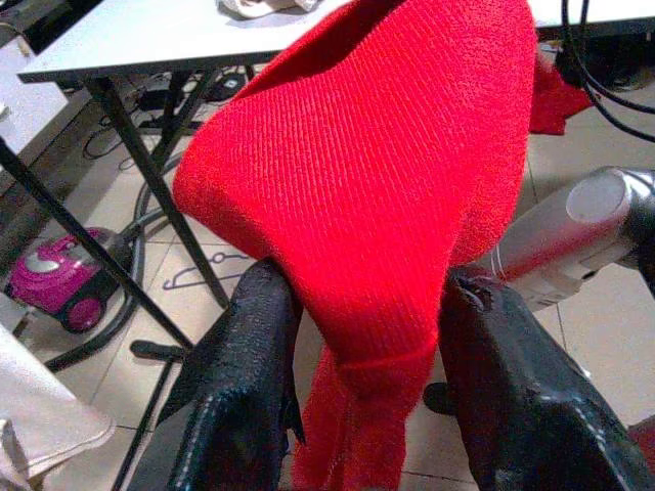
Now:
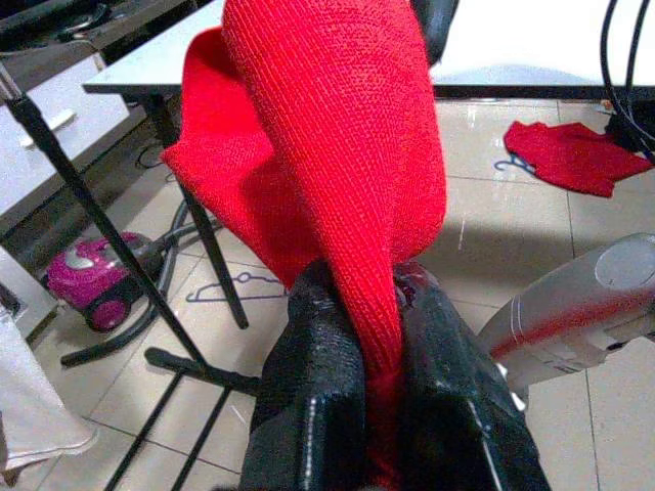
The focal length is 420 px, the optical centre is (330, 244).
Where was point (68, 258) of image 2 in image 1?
[29, 263]
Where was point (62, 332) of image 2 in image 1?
[39, 339]
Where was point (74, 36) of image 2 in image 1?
out of view
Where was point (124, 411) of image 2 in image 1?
[119, 407]
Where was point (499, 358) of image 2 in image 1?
hidden
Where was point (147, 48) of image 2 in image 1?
[83, 28]
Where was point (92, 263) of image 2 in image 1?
[57, 264]
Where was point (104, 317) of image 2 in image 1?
[81, 317]
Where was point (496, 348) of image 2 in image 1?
hidden
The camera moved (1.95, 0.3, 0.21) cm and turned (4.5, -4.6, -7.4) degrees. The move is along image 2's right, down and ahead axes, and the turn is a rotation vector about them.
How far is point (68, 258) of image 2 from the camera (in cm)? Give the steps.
Match in image 1: (29, 263)
Lens distortion: small
With the camera's turn undone = (29, 263) rotated by (-4.5, 4.6, 7.4) degrees = (75, 259)
Shift in x = 75 - 68 = 7 px, too small to triangulate
Depth ≈ 110.1 cm
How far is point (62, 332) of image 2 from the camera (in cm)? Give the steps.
Match in image 1: (39, 339)
Lens distortion: small
With the camera's turn undone = (39, 339) rotated by (-4.5, 4.6, 7.4) degrees = (71, 333)
Shift in x = 71 - 62 = 9 px, too small to triangulate
Depth ≈ 116.5 cm
